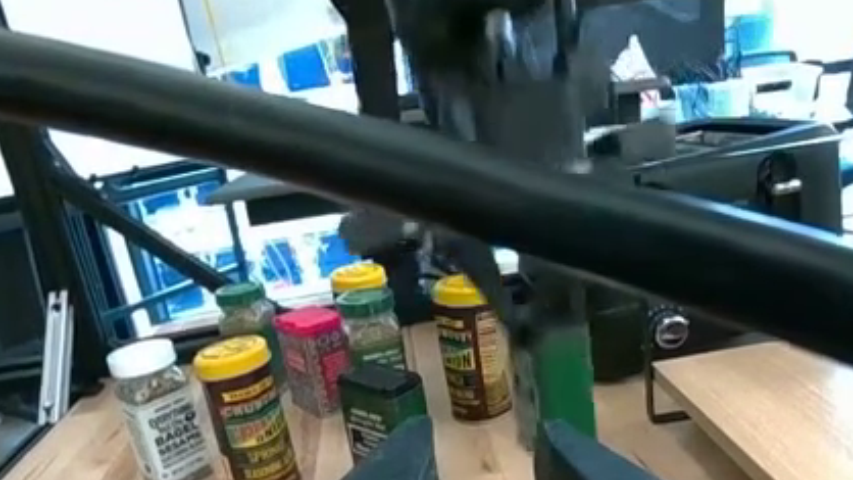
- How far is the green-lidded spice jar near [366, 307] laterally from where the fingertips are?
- Left 58 millimeters.
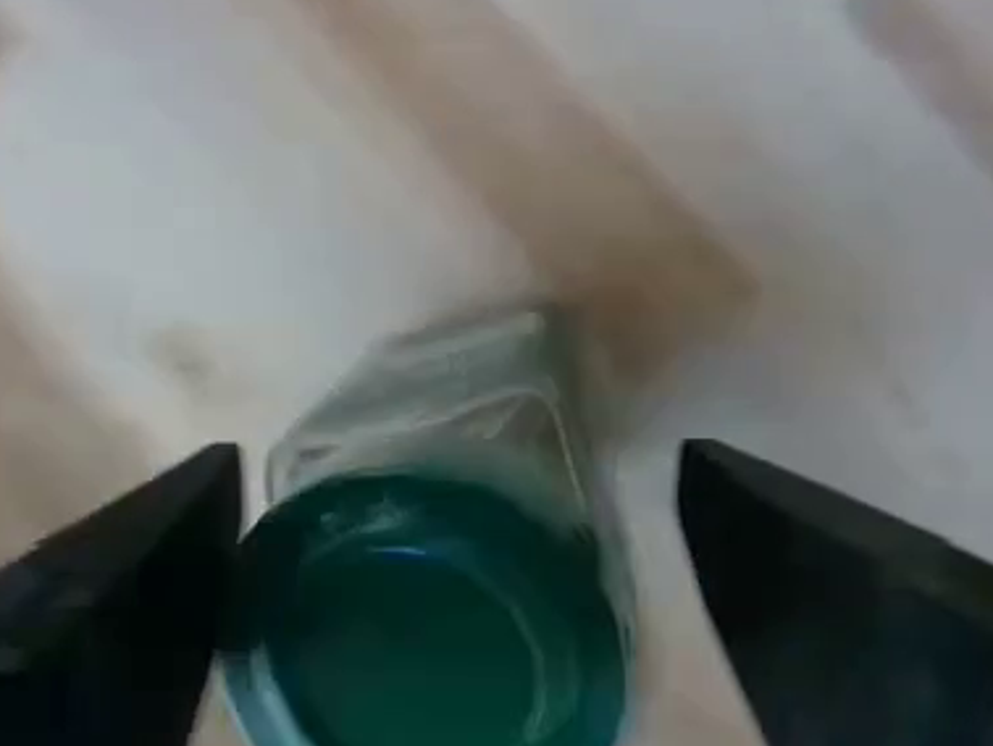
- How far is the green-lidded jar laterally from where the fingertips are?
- Left 6 millimeters.
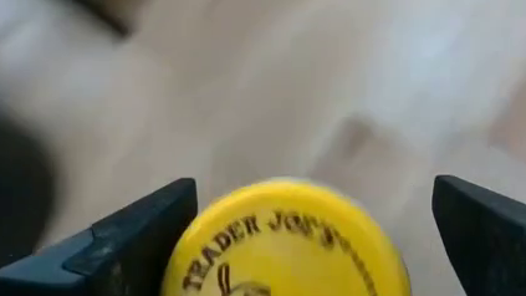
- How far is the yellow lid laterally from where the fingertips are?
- Left 8 millimeters.
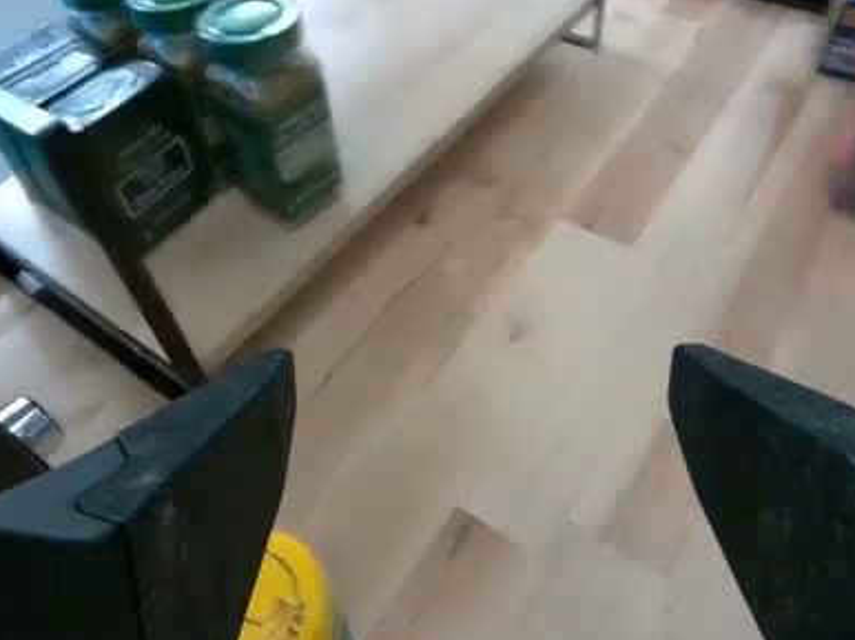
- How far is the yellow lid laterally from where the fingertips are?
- Left 39 millimeters.
